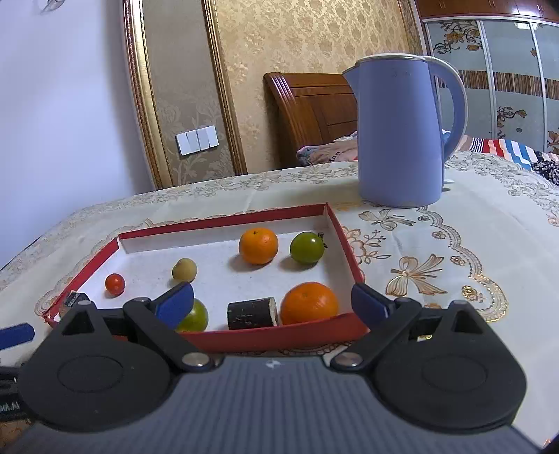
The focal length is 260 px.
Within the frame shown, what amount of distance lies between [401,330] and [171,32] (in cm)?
118.4

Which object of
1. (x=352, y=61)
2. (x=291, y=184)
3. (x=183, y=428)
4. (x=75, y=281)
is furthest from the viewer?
(x=352, y=61)

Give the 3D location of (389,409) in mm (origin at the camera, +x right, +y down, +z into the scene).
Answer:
(24, 38, 38)

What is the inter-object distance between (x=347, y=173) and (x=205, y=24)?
94.0cm

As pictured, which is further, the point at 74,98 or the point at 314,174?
the point at 74,98

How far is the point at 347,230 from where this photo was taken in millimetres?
325

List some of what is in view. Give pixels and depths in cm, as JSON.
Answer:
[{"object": "red shallow box", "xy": [280, 336], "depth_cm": 16.4}, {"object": "embroidered tablecloth", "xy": [454, 244], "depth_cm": 24.3}, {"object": "tall blue kettle", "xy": [402, 133], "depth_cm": 32.4}]

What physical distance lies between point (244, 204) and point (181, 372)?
422mm

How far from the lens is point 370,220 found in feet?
1.098

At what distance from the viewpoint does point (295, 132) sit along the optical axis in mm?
1184

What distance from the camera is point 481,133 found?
235.0 cm

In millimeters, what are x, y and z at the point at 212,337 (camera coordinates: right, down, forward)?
(-41, 81, 166)

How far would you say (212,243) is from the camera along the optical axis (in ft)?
1.139

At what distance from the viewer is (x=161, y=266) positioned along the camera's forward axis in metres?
0.315

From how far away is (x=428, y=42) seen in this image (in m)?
2.367

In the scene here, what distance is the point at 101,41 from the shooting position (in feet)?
2.297

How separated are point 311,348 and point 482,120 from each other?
11.837ft

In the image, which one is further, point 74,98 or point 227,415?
point 74,98
